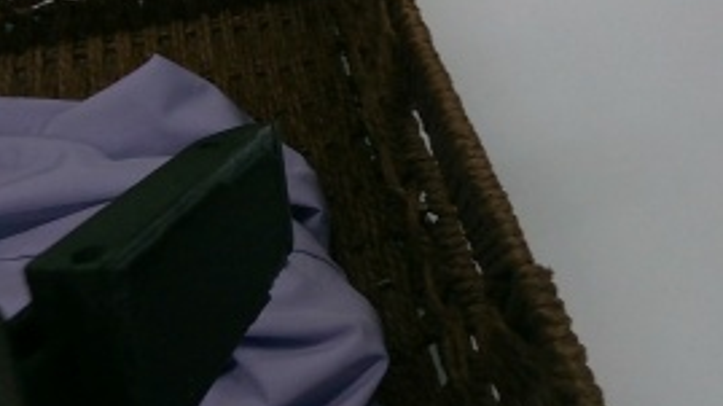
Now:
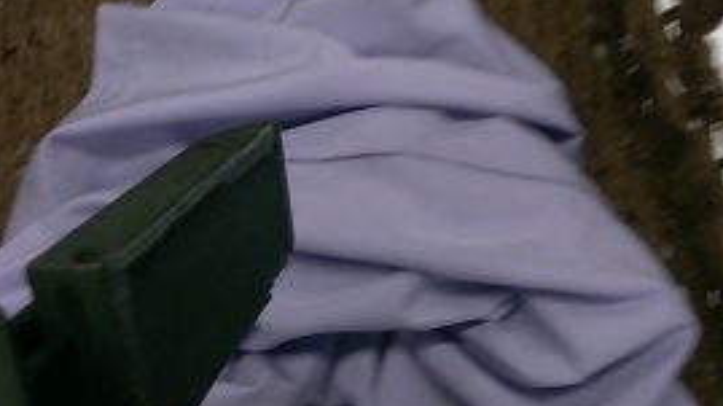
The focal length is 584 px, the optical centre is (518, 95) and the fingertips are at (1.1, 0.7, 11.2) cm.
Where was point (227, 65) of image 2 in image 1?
out of view
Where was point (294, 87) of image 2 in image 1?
[37, 189]
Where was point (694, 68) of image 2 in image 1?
[401, 141]
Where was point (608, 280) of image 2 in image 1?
[305, 322]
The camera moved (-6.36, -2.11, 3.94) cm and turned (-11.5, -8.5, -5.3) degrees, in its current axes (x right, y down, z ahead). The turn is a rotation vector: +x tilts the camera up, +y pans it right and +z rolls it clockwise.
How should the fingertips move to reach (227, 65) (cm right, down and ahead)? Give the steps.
Match in image 1: out of view, so can't triangulate
Depth by eye ≈ 19.0 cm
Right of the camera = (x - centre x) · depth / focal length = (227 - 518) · 19.0 / 584 = -9.5 cm
Down from the camera = (y - centre y) · depth / focal length = (65 - 95) · 19.0 / 584 = -1.0 cm
Offset = (right, down, depth) - fingertips = (-9.5, -1.0, 19.0) - (1.1, 0.7, 11.2) = (-10.6, -1.7, 7.8) cm
Between the fingers? no
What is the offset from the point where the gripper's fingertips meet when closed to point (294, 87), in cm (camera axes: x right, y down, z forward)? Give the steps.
Match in image 1: (37, 189)
Lens distortion: small
Without the rotation = (37, 189) rotated by (11.5, 8.5, 5.3) degrees = (168, 31)
Disparity in x = 168 - 294 = -126 px
Pixels from centre = 168 - 518 = -350 px
Depth = (focal length · move right - pixels from centre · move ahead) / disparity = (584 · (-6.36) - (-350) · 3.94) / (-126) = (-3714.24 - (-1379)) / (-126) = -2335.24 / (-126) = 18.5 cm
Right of the camera = (x - centre x) · depth / focal length = (294 - 518) · 18.5 / 584 = -7.1 cm
Down from the camera = (y - centre y) · depth / focal length = (87 - 95) · 18.5 / 584 = -0.3 cm
Offset = (right, down, depth) - fingertips = (-7.1, -0.3, 18.5) - (1.1, 0.7, 11.2) = (-8.2, -1.0, 7.3) cm
Between the fingers? no
